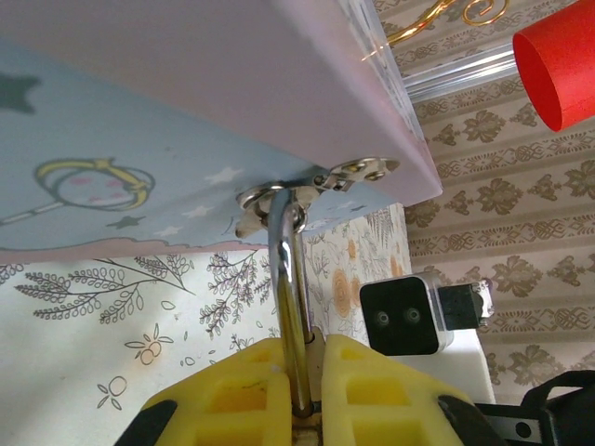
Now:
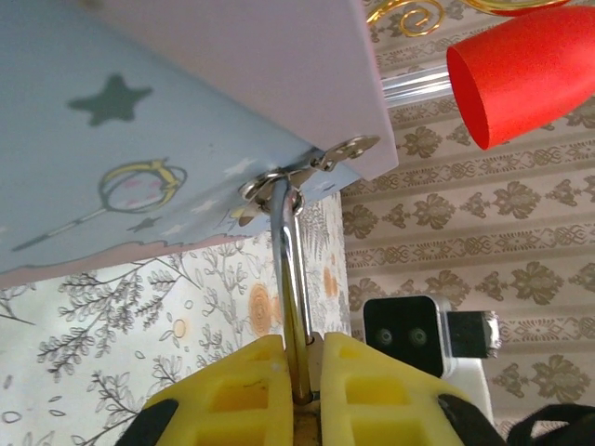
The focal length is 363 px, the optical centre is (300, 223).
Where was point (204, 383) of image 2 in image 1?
on the gripper
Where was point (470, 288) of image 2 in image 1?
[542, 273]
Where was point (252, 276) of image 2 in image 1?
[333, 262]
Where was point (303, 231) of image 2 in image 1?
[371, 221]
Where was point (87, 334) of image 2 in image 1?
[226, 304]
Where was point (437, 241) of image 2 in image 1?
[503, 226]
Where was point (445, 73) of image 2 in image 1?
[507, 53]
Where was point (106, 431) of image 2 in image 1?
hidden
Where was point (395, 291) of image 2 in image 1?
[460, 278]
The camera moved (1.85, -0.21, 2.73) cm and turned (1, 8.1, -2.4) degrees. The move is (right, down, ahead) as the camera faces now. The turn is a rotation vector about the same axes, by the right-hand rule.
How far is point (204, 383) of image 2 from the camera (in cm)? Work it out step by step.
Same point in image 1: it moves with the camera, so can't triangulate
Depth by eye: about 6.9 cm
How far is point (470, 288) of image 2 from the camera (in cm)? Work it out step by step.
Same point in image 1: (542, 273)
Lens distortion: small
Without the rotation = (542, 273) rotated by (-1, -8.1, 2.4) degrees = (472, 284)
Shift in y = 284 - 288 = -4 px, too small to triangulate
Depth by eye: about 59.5 cm
